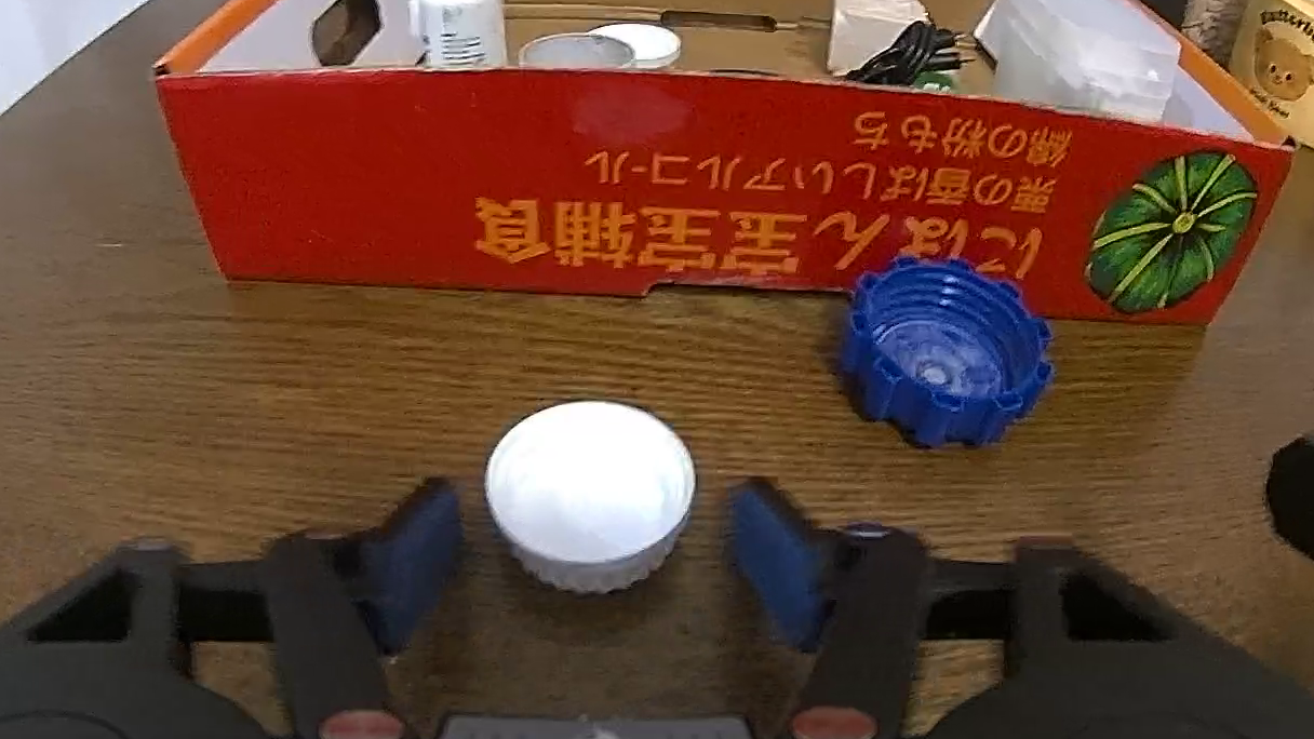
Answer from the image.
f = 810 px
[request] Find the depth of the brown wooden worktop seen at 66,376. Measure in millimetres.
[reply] Roughly 202 millimetres from the viewpoint.
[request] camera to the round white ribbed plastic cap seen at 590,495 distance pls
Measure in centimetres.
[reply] About 16 centimetres from the camera.
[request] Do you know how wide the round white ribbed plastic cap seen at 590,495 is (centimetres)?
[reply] My estimate is 4 centimetres.
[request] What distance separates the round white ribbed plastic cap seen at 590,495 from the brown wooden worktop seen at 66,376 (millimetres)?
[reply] I'd say 165 millimetres.
